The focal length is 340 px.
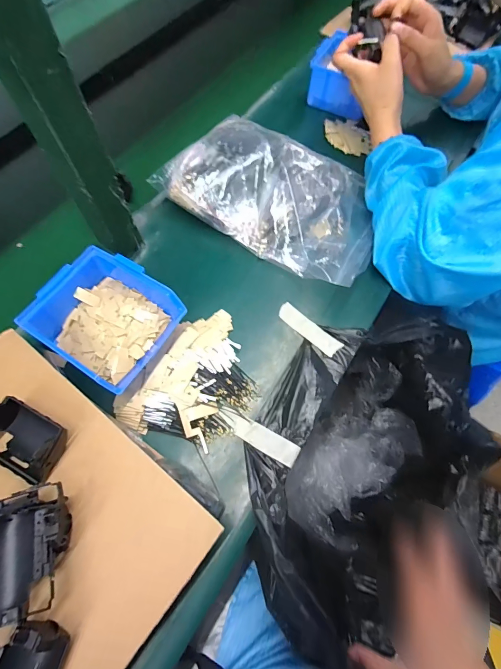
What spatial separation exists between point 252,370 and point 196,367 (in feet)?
0.214

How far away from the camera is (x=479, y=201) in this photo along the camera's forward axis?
34.0cm

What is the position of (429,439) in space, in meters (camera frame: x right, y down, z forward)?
(0.293, 0.173, 0.560)

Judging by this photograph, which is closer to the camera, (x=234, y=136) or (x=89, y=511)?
(x=89, y=511)

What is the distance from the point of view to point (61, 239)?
0.509m

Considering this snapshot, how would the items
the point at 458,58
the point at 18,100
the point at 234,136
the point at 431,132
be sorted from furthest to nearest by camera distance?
the point at 431,132, the point at 458,58, the point at 234,136, the point at 18,100

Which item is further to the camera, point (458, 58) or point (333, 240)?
point (458, 58)

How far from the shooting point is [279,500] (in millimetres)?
328

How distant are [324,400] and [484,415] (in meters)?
1.064

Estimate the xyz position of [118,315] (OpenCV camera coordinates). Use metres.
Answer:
(-0.155, -0.021, 0.385)

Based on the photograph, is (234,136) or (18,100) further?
(234,136)

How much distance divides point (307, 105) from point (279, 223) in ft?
0.955

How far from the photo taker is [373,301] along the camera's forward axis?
43.6 centimetres

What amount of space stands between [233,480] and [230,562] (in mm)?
69

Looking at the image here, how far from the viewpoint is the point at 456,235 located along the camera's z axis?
37.1cm

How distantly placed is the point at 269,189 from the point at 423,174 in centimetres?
19.7

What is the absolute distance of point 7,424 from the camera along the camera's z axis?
0.296 m

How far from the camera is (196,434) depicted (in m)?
0.353

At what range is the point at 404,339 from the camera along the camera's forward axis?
46.6 centimetres

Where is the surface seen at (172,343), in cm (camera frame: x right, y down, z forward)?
(-9.3, 1.1, 38.8)

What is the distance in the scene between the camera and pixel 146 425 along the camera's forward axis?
1.169ft

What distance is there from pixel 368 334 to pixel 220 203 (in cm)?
25.5

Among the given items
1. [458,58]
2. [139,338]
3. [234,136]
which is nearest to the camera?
[139,338]
